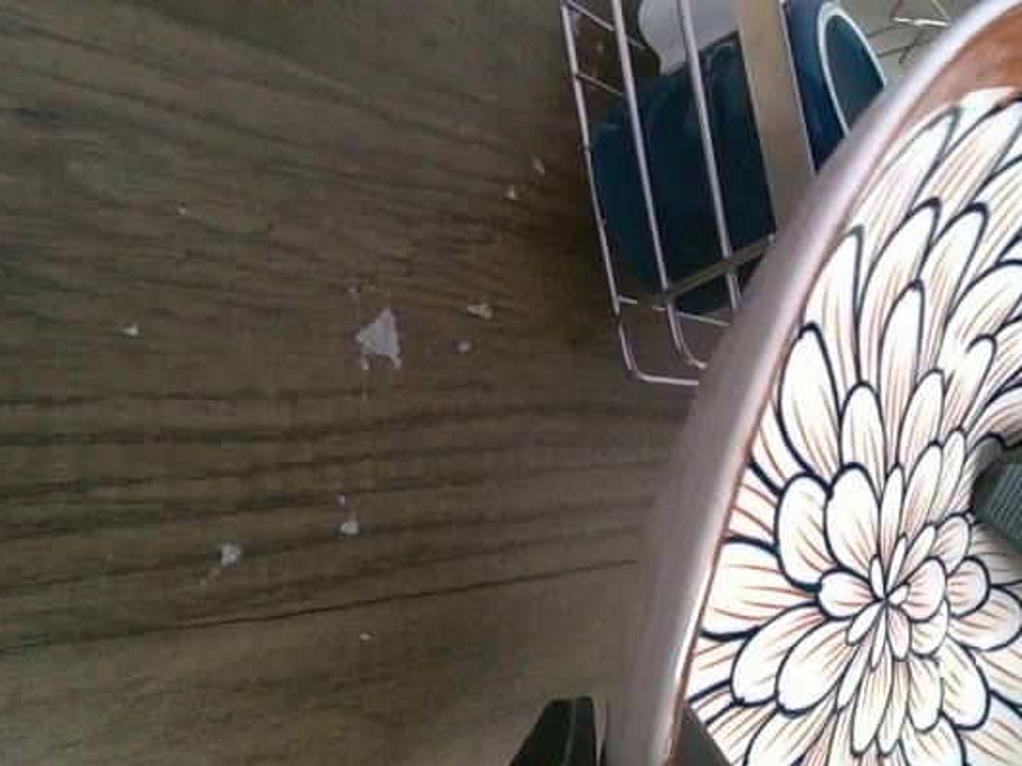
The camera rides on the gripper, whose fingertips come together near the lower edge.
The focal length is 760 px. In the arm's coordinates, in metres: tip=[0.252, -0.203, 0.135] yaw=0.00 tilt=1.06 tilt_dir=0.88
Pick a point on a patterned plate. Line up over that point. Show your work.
Patterned plate: at (980, 287)
Where the gripper would land: (215, 725)
Gap right in the image: about 0.073 m
Gap up in the image: about 0.085 m
Image right, in the arm's axes = (cos(yaw), sin(yaw)) = (cos(0.00), sin(0.00)) = (1.000, 0.000)
Image up, in the arm's axes = (-sin(yaw), cos(yaw)) = (0.000, 1.000)
Move = gap right * image right + gap up * image up = 0.073 * (1.000, 0.000) + 0.085 * (0.000, 1.000) = (0.073, 0.085) m
Target = tip + move = (0.252, -0.203) + (0.073, 0.085) = (0.325, -0.118) m
Distance to move = sqrt(0.073^2 + 0.085^2) = 0.112 m
Lined up before moving (within 0.02 m)? 0.112 >= 0.02, so no
